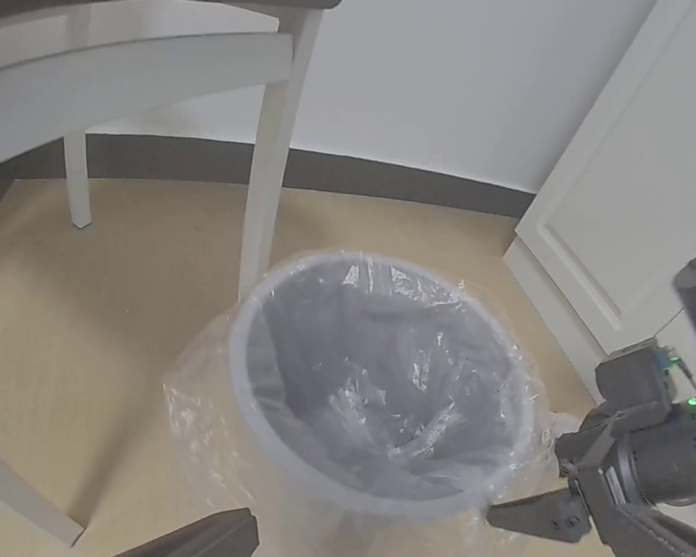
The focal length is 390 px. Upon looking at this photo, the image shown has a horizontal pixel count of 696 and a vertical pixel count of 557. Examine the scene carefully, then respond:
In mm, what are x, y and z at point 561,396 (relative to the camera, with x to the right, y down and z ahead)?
(384, 213, 605)

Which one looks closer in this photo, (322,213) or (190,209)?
(190,209)

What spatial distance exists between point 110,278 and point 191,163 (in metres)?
0.310

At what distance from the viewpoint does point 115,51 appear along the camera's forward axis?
0.553ft

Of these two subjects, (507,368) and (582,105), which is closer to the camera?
(507,368)

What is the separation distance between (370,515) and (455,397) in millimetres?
177

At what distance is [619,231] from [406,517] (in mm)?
633

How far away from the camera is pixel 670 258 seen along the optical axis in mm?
478

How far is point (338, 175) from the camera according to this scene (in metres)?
0.871

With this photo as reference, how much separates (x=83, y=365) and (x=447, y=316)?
44.9 cm

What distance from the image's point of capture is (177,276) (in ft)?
1.951

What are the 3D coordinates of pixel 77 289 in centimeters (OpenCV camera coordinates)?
(-40.2, 0.7, 52.6)

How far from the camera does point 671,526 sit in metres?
0.050

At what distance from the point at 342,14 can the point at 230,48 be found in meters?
0.511

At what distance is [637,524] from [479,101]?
2.992 ft

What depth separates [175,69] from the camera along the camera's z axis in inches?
8.45

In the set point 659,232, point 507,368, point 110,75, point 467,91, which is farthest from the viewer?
point 467,91

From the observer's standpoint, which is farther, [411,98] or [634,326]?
[411,98]

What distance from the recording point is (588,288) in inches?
24.91

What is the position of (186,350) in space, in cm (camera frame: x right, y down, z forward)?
(-21.8, 9.1, 50.2)

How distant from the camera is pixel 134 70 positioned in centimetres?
18.9

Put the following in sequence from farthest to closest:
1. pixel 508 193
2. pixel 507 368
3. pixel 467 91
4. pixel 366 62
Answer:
pixel 508 193
pixel 467 91
pixel 366 62
pixel 507 368

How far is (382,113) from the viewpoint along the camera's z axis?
79.3 cm
